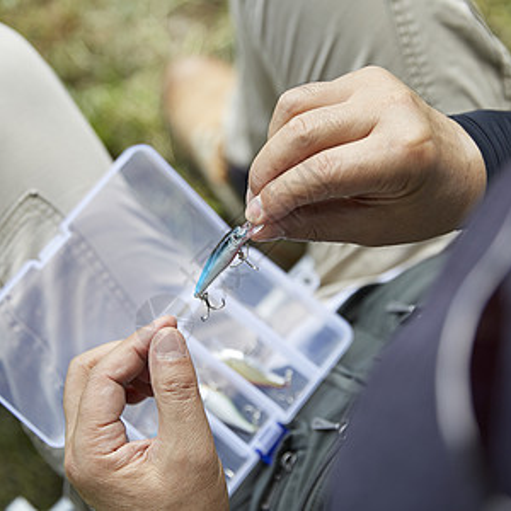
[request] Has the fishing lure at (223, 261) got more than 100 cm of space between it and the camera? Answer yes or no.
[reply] No
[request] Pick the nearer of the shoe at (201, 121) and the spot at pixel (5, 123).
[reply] The spot at pixel (5, 123)
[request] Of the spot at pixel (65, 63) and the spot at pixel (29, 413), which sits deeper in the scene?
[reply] The spot at pixel (65, 63)
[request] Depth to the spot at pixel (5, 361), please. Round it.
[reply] 65 cm
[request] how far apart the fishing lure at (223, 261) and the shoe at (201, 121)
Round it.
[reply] 36 cm
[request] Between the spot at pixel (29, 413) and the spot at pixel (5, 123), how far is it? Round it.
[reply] 17 cm
